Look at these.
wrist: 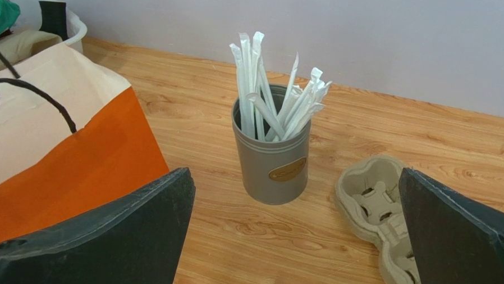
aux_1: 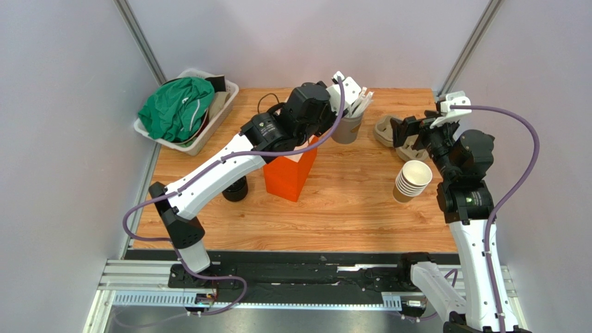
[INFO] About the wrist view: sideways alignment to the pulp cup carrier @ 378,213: Right: 113 millimeters.
